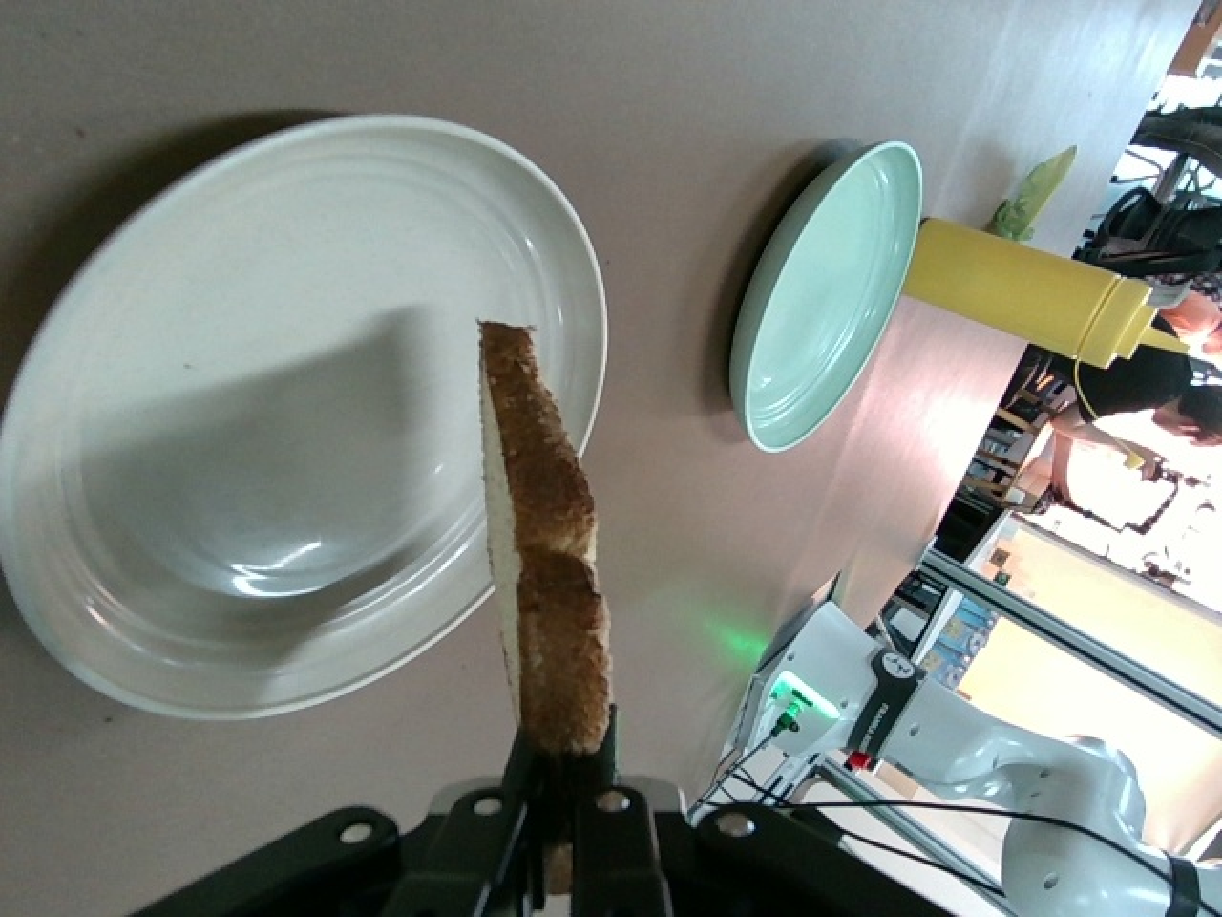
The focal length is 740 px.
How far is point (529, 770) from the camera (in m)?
0.13
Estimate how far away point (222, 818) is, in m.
0.29
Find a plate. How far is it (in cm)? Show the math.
Location: (243, 486)
Endpoints: (112, 694), (477, 132)
Size in pixels = √((477 - 112)² + (694 - 132)²) = 670 px
True size ≈ 18.2 cm
Depth = focal length × true size / size in pixels = 740 × 18.2 / 670 = 20.1 cm
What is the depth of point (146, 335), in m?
0.18
